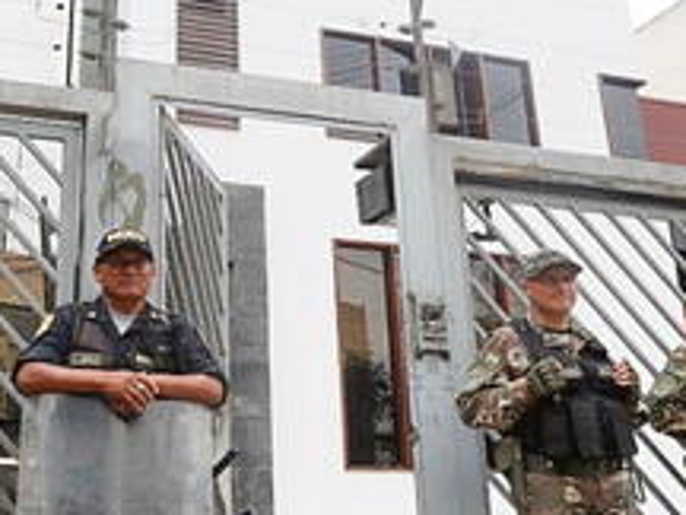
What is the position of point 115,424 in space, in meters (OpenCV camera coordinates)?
(-0.63, 0.46, 2.46)

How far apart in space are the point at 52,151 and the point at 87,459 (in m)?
6.23

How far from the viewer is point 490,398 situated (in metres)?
3.29

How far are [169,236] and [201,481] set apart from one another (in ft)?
4.02

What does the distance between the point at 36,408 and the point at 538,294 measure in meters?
1.95

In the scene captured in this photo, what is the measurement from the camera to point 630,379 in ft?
11.3

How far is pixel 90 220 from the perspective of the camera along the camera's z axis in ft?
10.2

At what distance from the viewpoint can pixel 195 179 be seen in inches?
162

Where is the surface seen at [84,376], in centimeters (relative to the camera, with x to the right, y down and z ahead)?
(-71, 33, 245)

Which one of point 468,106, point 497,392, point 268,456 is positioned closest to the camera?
point 497,392

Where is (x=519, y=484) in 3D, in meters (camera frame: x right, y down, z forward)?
(0.59, 0.79, 3.37)

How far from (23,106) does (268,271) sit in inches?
231

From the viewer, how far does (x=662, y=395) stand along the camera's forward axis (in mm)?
3845

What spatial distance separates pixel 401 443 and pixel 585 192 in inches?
210

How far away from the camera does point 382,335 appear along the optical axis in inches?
371

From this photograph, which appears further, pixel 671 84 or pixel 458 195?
pixel 671 84

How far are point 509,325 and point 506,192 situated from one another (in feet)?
2.72

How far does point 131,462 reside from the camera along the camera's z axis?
2458mm

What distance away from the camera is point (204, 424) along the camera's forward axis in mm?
2619

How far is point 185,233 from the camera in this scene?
3822 mm

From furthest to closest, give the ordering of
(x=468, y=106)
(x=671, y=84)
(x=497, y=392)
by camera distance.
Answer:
1. (x=671, y=84)
2. (x=468, y=106)
3. (x=497, y=392)

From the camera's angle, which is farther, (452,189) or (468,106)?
(468,106)

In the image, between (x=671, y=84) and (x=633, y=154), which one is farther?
(x=671, y=84)
